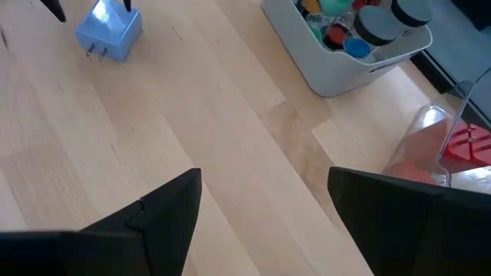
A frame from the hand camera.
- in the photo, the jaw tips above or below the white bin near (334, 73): below
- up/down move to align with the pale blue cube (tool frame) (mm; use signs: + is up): 70
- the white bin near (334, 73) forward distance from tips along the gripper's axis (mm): 195
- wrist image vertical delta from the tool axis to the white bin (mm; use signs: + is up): 25
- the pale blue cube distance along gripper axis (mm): 183
